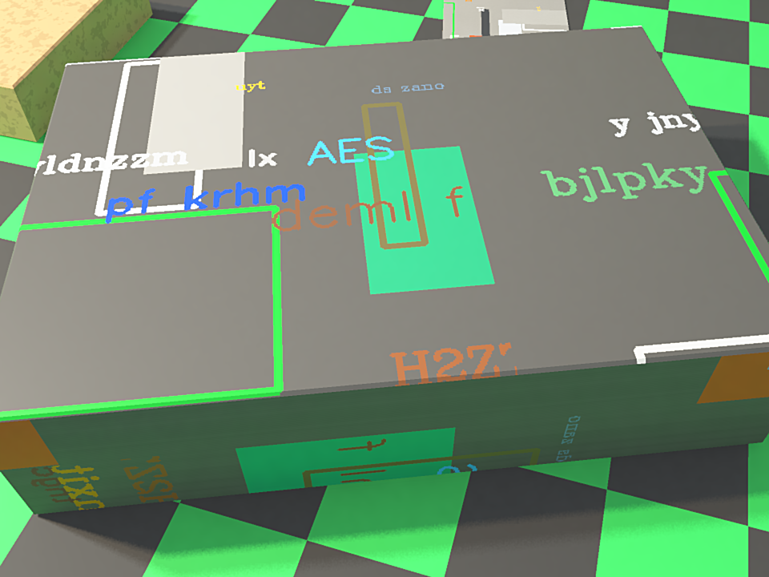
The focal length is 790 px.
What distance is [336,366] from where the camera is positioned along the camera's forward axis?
0.567 feet

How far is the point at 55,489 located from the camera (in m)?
0.189

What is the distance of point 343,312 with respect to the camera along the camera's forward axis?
183 mm

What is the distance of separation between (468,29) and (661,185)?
6.28 inches

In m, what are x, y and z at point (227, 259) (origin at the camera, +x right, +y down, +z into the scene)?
(-0.039, -0.007, 0.194)

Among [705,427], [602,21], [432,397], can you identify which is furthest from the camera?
[602,21]

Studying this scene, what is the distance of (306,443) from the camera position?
185mm

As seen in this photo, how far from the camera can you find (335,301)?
0.185 meters

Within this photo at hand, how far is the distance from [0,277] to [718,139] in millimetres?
254

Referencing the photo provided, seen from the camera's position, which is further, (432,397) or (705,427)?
(705,427)

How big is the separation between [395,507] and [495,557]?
0.027 metres

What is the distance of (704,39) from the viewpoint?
0.334 meters

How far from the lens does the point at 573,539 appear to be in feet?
0.630

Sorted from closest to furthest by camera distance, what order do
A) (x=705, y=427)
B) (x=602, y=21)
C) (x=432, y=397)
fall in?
1. (x=432, y=397)
2. (x=705, y=427)
3. (x=602, y=21)

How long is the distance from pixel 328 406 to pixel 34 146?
0.607 feet

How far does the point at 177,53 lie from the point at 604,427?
238 mm

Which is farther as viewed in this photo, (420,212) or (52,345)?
(420,212)

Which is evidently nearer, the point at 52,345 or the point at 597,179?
the point at 52,345

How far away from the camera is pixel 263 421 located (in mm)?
176

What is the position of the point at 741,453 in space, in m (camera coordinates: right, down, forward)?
(0.093, 0.043, 0.207)

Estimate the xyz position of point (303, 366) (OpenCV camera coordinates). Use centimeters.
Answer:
(-1.8, 1.7, 17.3)

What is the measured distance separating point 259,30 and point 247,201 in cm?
16.3

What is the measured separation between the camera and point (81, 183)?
213 mm
